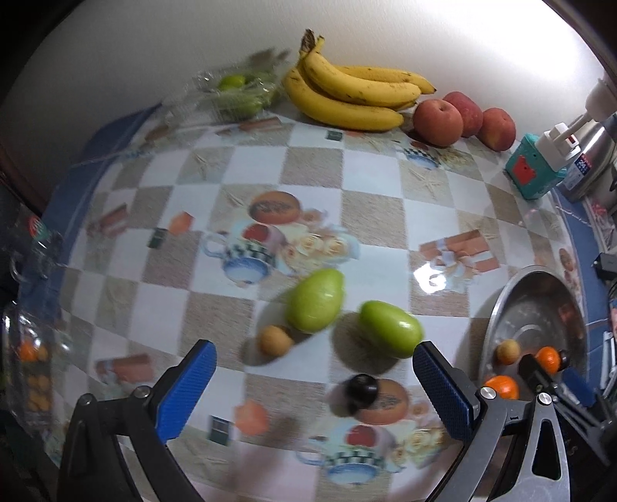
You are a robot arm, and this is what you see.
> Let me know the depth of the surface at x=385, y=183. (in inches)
about 9.4in
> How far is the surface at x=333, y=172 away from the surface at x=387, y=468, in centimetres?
about 29.6cm
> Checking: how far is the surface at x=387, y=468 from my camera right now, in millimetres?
about 143mm
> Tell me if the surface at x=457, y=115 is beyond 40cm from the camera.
nope
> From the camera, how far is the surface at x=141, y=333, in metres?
about 0.183m
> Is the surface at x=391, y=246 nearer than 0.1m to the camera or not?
nope
